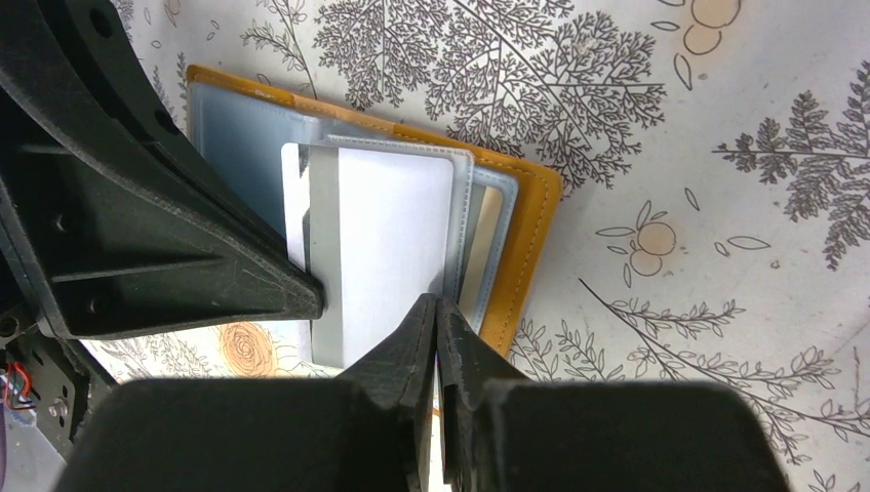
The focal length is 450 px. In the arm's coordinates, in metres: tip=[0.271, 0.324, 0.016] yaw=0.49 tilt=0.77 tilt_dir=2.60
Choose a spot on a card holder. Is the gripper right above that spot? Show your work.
Card holder: at (539, 192)
Going straight down, the gripper lands at: (452, 294)
Gap right in the image ≈ 0.031 m
Gap up in the image ≈ 0.038 m
Image right, in the arm's axes = (cos(yaw), sin(yaw)) = (cos(0.49), sin(0.49)) = (0.882, 0.471)
Image up, in the arm's axes = (-sin(yaw), cos(yaw)) = (-0.471, 0.882)
Move = gap right × image right + gap up × image up = 0.031 × (0.882, 0.471) + 0.038 × (-0.471, 0.882) = (0.009, 0.048) m
Target = tip + move = (0.271, 0.324) + (0.009, 0.048) = (0.280, 0.372) m
Distance to move = √(0.009² + 0.048²) = 0.049 m
Lined up (within 0.02 m)? 0.049 ≥ 0.02, so no
